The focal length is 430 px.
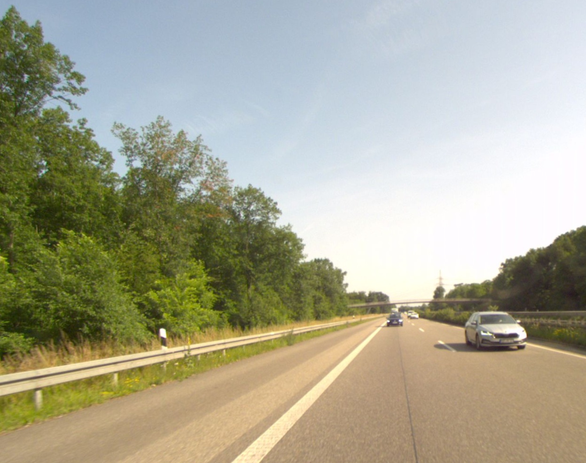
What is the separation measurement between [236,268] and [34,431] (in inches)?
2627

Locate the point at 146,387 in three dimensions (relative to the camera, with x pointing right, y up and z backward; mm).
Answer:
(-3294, -3674, -10509)

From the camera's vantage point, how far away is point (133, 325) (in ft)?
117

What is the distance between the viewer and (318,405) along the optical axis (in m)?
7.48

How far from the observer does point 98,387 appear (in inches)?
383

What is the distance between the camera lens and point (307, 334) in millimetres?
27055

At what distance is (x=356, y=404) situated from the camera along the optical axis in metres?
7.31

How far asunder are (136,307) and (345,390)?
102 ft

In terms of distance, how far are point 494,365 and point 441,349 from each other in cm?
556

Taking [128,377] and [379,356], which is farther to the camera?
[379,356]

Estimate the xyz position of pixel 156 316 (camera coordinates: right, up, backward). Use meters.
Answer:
(-11.91, -8.04, -42.43)

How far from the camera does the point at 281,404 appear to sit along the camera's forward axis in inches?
311

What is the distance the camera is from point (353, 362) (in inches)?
544

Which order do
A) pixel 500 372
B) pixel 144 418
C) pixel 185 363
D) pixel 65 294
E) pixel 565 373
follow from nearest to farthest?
pixel 144 418 → pixel 565 373 → pixel 500 372 → pixel 185 363 → pixel 65 294

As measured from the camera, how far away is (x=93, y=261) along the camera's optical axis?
33856 mm

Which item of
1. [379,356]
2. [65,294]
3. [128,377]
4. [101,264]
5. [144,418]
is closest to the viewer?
[144,418]

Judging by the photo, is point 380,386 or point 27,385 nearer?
point 27,385

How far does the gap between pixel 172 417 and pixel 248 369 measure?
6.21 m

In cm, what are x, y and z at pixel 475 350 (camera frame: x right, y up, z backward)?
(722, -459, -1542)

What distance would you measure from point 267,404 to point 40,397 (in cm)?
388

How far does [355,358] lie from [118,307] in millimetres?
25694

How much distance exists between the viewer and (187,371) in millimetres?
12548

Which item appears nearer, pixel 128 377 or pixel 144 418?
pixel 144 418
